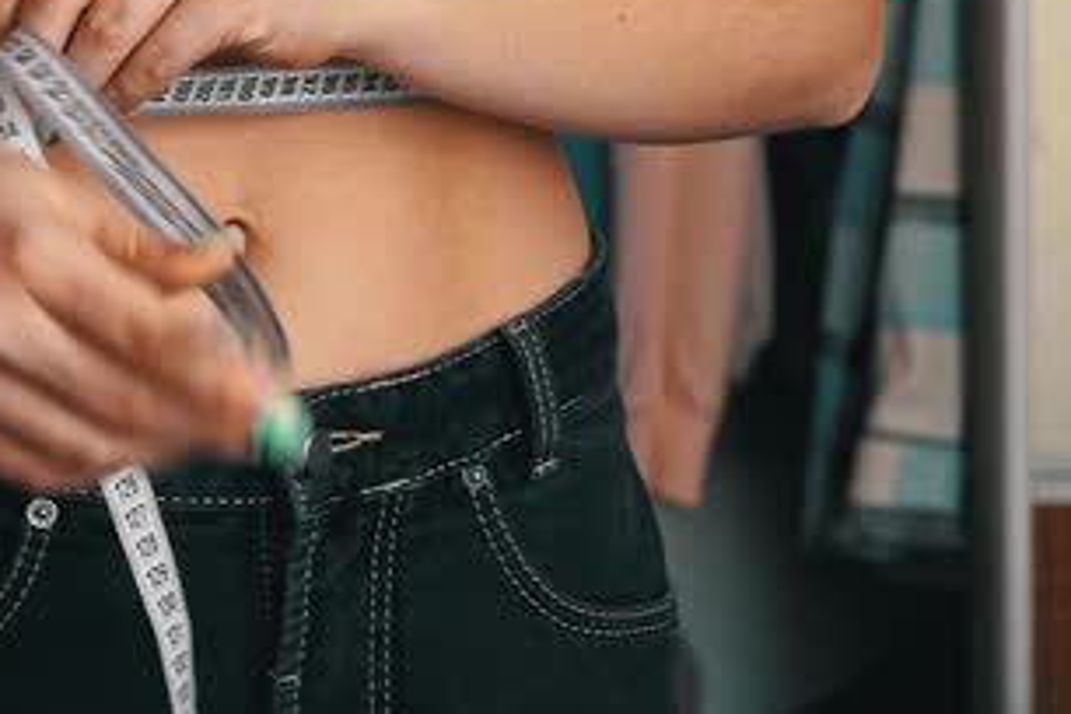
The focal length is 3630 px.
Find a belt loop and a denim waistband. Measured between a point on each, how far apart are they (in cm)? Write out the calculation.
Belt loop: at (537, 397), depth ≈ 124.6 cm
Denim waistband: at (351, 418), depth ≈ 121.6 cm
Difference across the image ≈ 6.6 cm
Depth difference = 124.6 - 121.6 = 3.0 cm
Distance = √(difference across the image² + depth difference²) = √(6.6² + 3.0²) = 7.2 cm
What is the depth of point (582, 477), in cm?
126.6
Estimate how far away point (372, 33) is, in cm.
116.0
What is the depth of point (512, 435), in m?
1.245
